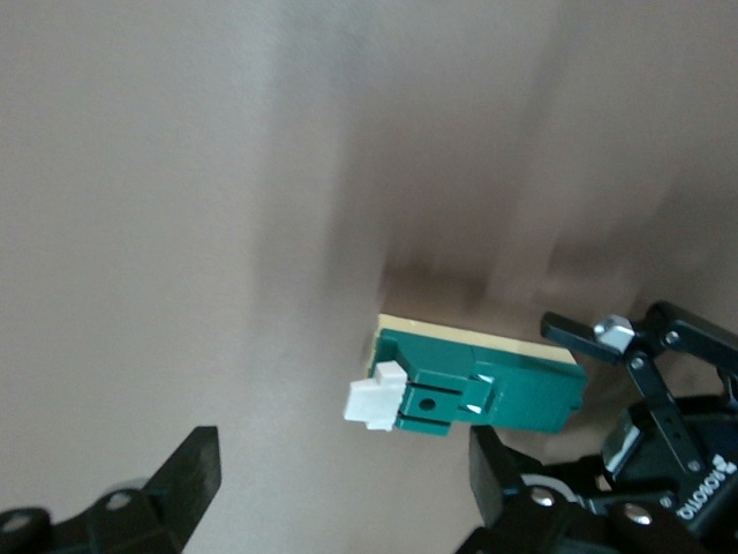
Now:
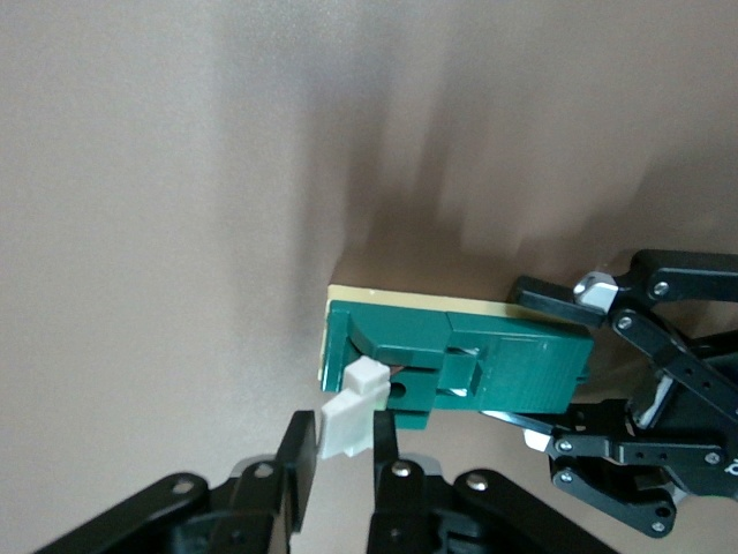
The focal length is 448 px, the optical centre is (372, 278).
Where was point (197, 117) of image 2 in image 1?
[294, 178]
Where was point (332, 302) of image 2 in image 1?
[382, 330]
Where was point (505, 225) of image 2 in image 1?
[525, 280]
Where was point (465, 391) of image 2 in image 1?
[480, 410]
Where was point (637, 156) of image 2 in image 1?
[637, 236]
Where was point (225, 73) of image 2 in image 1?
[321, 148]
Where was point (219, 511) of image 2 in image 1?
on the gripper
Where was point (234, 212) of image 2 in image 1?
[312, 251]
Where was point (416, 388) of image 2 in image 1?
[443, 404]
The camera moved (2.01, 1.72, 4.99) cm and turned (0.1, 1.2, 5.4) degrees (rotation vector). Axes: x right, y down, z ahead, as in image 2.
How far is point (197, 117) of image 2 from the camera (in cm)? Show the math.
Match in image 1: (294, 178)
Lens distortion: small
Corrected for the turn = (294, 178) rotated by (-0.1, -1.2, -5.4) degrees = (275, 187)
Parallax in x = 275 − 197 = 78 px
Pixels from centre = 275 − 372 = -97 px
Depth = (focal length × move right − pixels from centre × move ahead) ÷ parallax = (448 × 2.01 − (-97) × 4.99) ÷ 78 = (900.48 − (-484.03)) ÷ 78 = 1384.51 ÷ 78 = 17.8 cm
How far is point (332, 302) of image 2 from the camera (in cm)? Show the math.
Match in image 1: (382, 330)
Lens distortion: small
Corrected for the turn = (382, 330) rotated by (-0.1, -1.2, -5.4) degrees = (378, 330)
Parallax in x = 378 − 332 = 46 px
Pixels from centre = 378 − 372 = 6 px
Depth = (focal length × move right − pixels from centre × move ahead) ÷ parallax = (448 × 2.01 − 6 × 4.99) ÷ 46 = (900.48 − 29.94) ÷ 46 = 870.54 ÷ 46 = 18.9 cm
